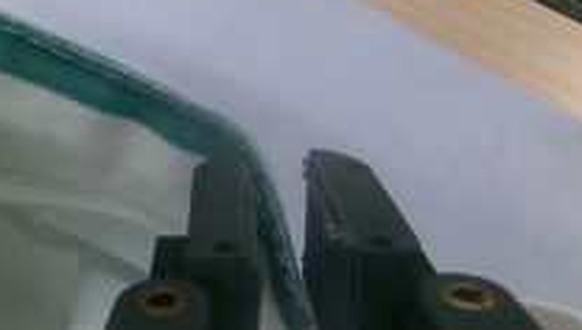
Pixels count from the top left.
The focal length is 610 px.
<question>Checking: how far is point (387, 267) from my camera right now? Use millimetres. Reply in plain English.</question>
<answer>Point (387, 267) is at a depth of 77 millimetres.</answer>
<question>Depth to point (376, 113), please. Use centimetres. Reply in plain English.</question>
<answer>Point (376, 113) has a depth from the camera of 24.1 centimetres.</answer>
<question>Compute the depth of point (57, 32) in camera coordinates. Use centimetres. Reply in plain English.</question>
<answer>Point (57, 32) lies at roughly 25.0 centimetres from the camera.</answer>
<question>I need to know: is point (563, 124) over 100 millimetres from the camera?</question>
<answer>yep</answer>
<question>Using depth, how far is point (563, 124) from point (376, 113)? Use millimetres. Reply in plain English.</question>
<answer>The vector from point (563, 124) to point (376, 113) has a length of 73 millimetres.</answer>
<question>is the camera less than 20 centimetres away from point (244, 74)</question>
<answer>nope</answer>
